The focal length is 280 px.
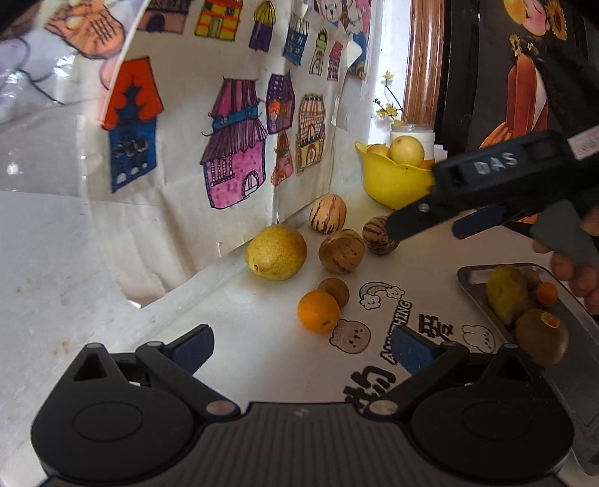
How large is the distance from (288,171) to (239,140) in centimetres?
9.0

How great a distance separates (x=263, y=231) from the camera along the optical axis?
0.843 ft

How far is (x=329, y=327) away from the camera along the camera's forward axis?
0.699 feet

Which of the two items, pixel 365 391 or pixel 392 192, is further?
pixel 392 192

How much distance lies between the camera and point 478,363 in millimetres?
75

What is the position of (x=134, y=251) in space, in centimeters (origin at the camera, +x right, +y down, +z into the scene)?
(-10.4, -0.5, 15.1)

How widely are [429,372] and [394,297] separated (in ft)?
0.662

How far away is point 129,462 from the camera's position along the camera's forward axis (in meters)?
0.036

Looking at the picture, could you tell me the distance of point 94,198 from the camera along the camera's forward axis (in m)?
0.124

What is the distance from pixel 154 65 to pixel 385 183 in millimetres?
393

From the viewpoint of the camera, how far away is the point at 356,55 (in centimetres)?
32.1

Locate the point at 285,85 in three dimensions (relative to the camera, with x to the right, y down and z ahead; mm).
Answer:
(-16, -173, 238)

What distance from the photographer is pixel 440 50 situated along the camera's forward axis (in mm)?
410

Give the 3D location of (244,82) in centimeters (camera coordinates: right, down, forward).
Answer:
(-4.7, -14.5, 19.2)

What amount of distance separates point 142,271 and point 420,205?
177mm

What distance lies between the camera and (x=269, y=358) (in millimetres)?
193

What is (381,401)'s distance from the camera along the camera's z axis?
2.44 inches

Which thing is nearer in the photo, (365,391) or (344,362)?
(365,391)

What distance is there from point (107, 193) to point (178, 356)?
0.109 m

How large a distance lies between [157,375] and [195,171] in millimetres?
160

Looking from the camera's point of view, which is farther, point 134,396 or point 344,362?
point 344,362

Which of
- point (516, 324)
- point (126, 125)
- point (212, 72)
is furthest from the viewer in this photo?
point (516, 324)

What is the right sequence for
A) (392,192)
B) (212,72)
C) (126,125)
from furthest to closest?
(392,192) → (212,72) → (126,125)
